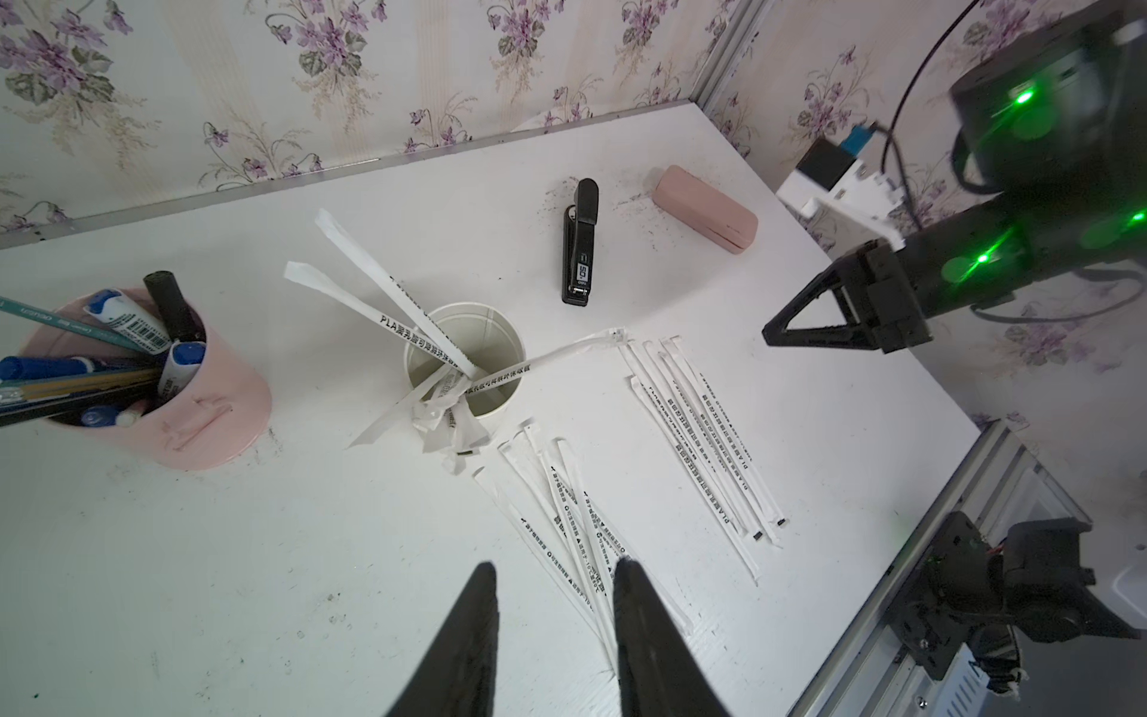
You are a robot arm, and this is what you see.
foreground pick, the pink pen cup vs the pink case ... the pink pen cup
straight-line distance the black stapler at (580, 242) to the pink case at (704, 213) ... 9.1 inches
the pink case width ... 2.8 inches
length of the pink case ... 7.5 inches
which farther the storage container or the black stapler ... the black stapler
